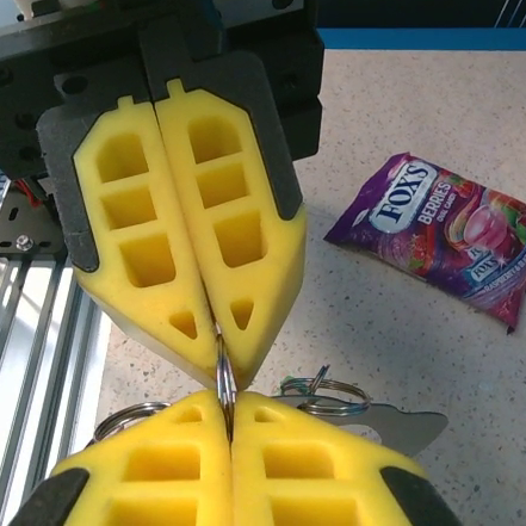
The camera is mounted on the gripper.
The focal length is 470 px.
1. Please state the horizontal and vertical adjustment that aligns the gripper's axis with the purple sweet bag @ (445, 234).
right 18.0 centimetres, then down 9.2 centimetres
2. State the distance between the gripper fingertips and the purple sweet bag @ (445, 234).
34.9 centimetres
